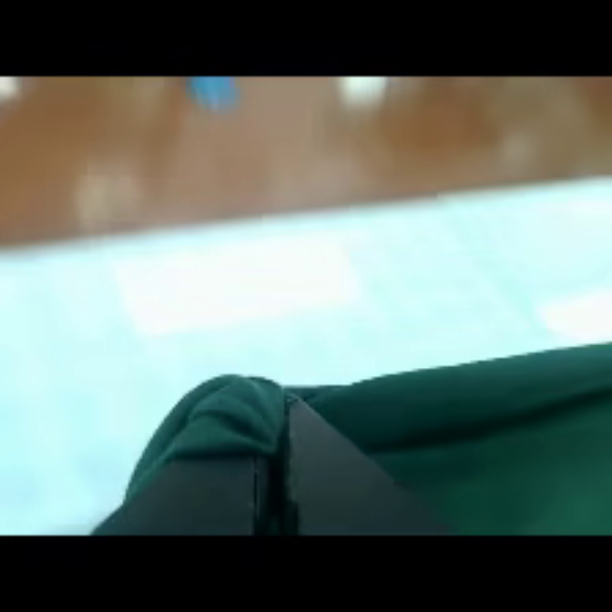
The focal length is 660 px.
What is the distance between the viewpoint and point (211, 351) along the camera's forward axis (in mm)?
782

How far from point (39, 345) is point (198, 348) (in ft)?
0.579

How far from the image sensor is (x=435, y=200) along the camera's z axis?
1104 mm

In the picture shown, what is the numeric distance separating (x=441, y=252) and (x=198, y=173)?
1.288 feet

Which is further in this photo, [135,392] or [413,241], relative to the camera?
[413,241]

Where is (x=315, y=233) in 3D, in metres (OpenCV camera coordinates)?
(0.044, -0.122, 0.966)

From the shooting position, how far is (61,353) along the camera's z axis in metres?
0.720

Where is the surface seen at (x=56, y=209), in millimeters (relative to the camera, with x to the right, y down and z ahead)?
(-295, -139, 843)

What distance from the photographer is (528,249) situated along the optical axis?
1.097 m

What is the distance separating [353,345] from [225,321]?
0.559 ft

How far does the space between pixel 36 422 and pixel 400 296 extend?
514 mm

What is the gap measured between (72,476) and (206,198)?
450 mm

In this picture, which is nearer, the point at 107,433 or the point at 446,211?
the point at 107,433

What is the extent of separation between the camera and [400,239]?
1.015 metres

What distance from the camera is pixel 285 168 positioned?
39.36 inches

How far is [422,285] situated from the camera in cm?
96.3

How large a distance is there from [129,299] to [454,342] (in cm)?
44.1

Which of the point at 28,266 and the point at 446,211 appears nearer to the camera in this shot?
the point at 28,266

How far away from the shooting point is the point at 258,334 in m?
0.819

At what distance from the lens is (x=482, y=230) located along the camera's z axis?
109.1cm

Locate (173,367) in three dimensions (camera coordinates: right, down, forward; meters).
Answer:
(-0.128, 0.058, 0.752)
